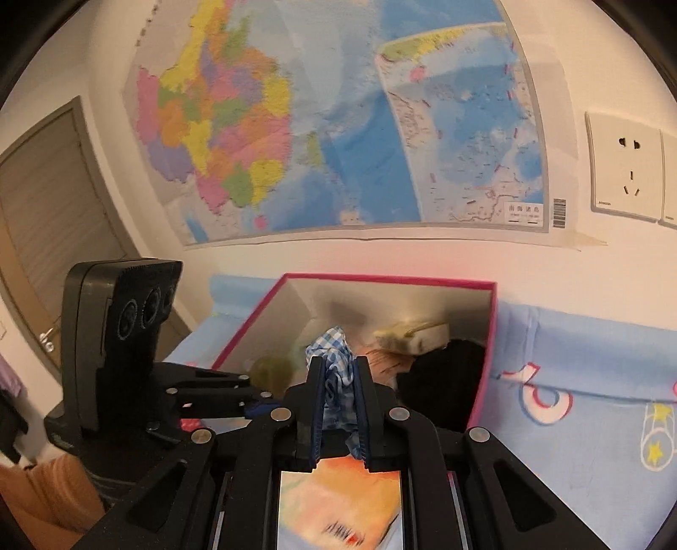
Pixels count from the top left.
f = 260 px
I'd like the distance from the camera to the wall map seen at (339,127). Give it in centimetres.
23.0 centimeters
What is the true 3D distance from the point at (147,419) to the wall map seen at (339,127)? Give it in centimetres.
29.0 centimeters
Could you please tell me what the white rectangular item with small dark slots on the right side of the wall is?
A power outlet
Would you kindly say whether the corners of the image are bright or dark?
They are dark.
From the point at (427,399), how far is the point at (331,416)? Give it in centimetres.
12.5 centimeters
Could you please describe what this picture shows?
A black gripper holds a blue-and-white checkered cloth in front of an open box with a pink rim, with light blue fabric around it and a colorful map on the wall behind.
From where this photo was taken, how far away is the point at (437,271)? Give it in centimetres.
28.7 centimeters
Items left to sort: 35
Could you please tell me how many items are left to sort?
There are 35 items left to sort.
